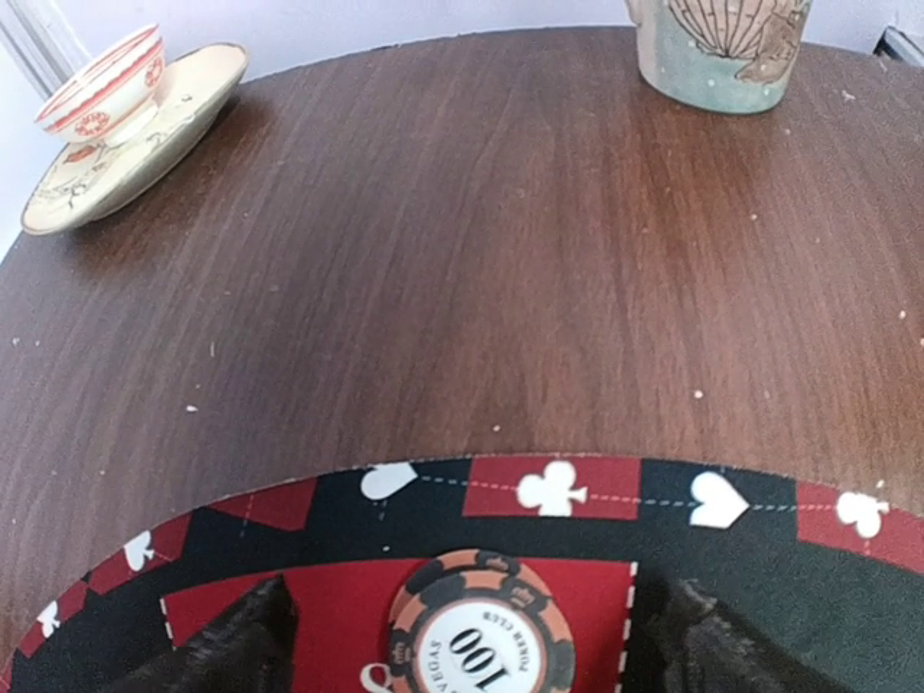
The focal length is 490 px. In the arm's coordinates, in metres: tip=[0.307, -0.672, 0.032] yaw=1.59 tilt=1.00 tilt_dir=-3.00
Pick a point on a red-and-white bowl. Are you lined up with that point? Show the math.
Red-and-white bowl: pixel (107, 101)
Going straight down, the gripper lands at: (481, 612)
Offset right in the picture: about -0.234 m
Offset up in the picture: about 0.254 m
Picture right, in the arm's axes = (cos(yaw), sin(yaw)) = (cos(1.59), sin(1.59)) = (-0.019, 1.000)
Picture up, in the arm's axes = (-sin(yaw), cos(yaw)) = (-1.000, -0.019)
Move = offset right * picture right + offset up * picture up = -0.234 * (-0.019, 1.000) + 0.254 * (-1.000, -0.019) = (-0.250, -0.239) m
Goal = tip + move = (0.307, -0.672) + (-0.250, -0.239) = (0.057, -0.911) m
Distance to move = sqrt((-0.250)^2 + (-0.239)^2) = 0.346 m
Lined up (within 0.02 m)? 0.346 >= 0.02, so no
